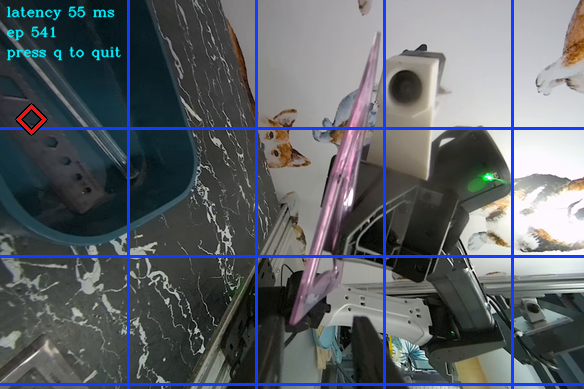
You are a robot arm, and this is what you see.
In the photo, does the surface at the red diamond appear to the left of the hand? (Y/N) Y
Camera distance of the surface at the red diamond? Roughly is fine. 8 in
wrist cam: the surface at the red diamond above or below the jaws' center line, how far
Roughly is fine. 2 in up
